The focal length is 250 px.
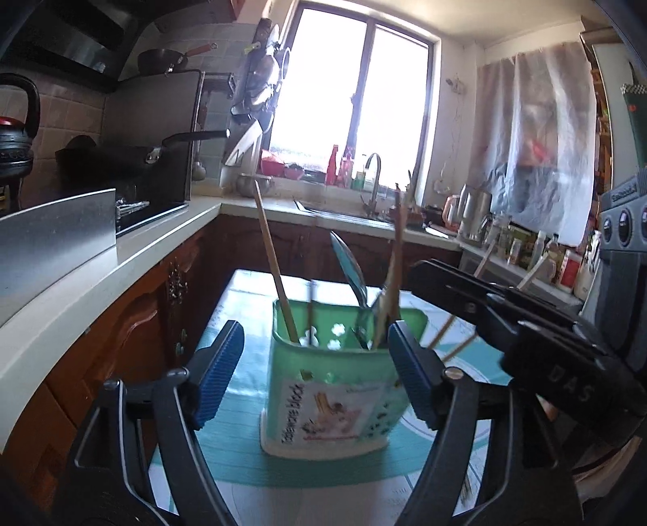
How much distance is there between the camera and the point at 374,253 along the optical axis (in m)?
1.079

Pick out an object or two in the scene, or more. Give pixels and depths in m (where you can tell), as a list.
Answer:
- teal-patterned tablecloth [243, 364]
- wooden cabinets [134, 324]: 0.318 m
- metal spoon [350, 267]

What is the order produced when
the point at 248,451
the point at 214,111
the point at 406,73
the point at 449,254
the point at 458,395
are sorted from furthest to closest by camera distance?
the point at 406,73, the point at 449,254, the point at 214,111, the point at 248,451, the point at 458,395

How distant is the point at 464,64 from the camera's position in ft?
4.570

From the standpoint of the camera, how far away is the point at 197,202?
824 millimetres

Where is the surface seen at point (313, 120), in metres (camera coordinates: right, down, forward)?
(-0.027, -0.922, 1.534)

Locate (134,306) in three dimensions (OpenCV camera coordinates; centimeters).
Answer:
(-29.5, 8.1, 32.0)

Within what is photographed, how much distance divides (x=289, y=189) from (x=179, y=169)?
82.5cm

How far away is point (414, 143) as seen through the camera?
1.696m

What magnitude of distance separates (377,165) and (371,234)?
61.6cm

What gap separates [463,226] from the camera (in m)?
1.263

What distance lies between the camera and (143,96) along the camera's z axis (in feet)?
1.771

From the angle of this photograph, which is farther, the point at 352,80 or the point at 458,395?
the point at 352,80

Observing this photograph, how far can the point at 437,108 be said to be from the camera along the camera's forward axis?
1506 mm

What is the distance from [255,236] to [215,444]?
2.747 ft

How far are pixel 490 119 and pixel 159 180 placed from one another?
2048 mm

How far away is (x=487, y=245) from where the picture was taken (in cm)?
113.4

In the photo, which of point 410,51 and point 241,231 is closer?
point 241,231
